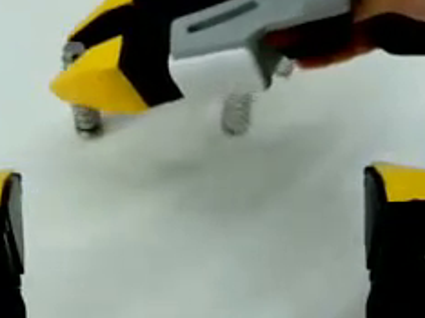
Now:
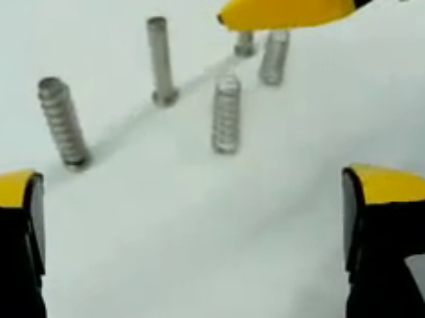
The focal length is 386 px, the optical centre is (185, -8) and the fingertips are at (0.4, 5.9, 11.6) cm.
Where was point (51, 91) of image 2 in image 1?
[74, 56]
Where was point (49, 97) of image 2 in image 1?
[71, 61]
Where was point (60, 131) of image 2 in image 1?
[77, 97]
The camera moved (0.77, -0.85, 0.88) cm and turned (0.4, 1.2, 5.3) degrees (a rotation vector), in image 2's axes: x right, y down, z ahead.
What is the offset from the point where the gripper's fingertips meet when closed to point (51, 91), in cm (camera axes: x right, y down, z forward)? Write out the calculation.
In image 1: (74, 56)
Lens distortion: too large to triangulate
Depth ≈ 16.5 cm
Right of the camera ≈ -6.1 cm
Down from the camera ≈ 4.5 cm
From the fingertips = (right, down, depth) − fingertips = (-6.1, 4.5, 16.5) − (0.4, 5.9, 11.6) = (-6.5, -1.4, 4.9) cm
If I closed now, would that point be between the fingertips? no
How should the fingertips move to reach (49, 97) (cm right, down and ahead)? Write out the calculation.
In image 1: (71, 61)
Lens distortion: too large to triangulate
Depth ≈ 16.5 cm
Right of the camera ≈ -6.2 cm
Down from the camera ≈ 4.8 cm
From the fingertips = (right, down, depth) − fingertips = (-6.2, 4.8, 16.5) − (0.4, 5.9, 11.6) = (-6.6, -1.1, 4.9) cm
If I closed now, would that point be between the fingertips? no
